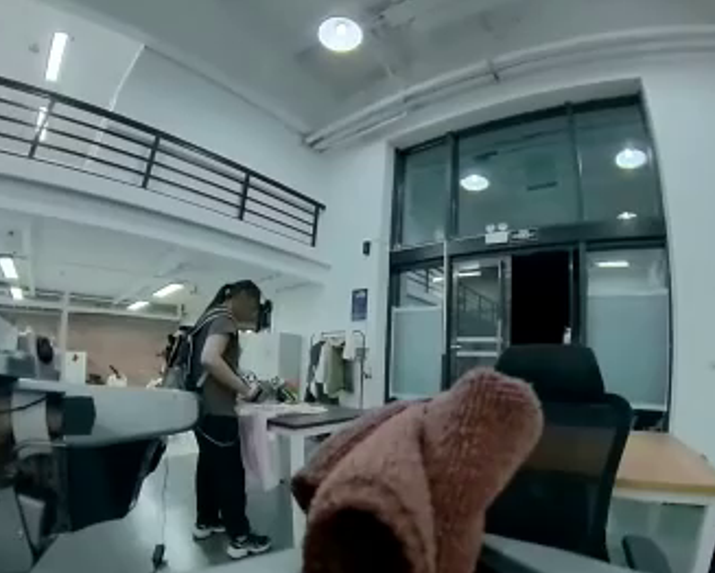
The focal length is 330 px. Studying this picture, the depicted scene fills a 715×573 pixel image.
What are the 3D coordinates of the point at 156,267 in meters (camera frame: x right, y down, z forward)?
(-2.763, -0.347, 4.483)

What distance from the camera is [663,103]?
2466 mm

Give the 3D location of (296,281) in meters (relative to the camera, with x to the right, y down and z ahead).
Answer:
(-0.903, -0.090, 5.032)

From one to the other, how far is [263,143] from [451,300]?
3.274 m

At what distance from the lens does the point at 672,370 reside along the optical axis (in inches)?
80.42

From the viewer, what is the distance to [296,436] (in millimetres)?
1504

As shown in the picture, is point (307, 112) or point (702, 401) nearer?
point (702, 401)

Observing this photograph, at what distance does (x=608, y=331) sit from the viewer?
8.680 ft

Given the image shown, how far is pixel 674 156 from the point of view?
232.8 cm

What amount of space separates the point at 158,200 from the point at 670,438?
14.539 feet

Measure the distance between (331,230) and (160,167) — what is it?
92.85 inches

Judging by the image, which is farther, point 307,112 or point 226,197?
point 307,112

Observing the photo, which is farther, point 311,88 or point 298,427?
point 311,88

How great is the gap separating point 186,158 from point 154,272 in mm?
1778

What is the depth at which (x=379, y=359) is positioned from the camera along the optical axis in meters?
4.077

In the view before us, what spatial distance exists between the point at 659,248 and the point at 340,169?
438.1 centimetres

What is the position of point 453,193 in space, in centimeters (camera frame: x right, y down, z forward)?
(119.2, -123.1, 420.3)

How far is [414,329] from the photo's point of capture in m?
4.112

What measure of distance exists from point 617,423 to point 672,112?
146.10 inches

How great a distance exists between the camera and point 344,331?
4318 millimetres

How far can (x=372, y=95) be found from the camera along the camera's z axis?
4.573 metres

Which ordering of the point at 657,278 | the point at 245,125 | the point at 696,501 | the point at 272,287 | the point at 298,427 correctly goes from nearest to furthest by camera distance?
the point at 696,501
the point at 298,427
the point at 657,278
the point at 245,125
the point at 272,287

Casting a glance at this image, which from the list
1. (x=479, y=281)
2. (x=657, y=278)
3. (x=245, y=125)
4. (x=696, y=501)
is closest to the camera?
(x=696, y=501)
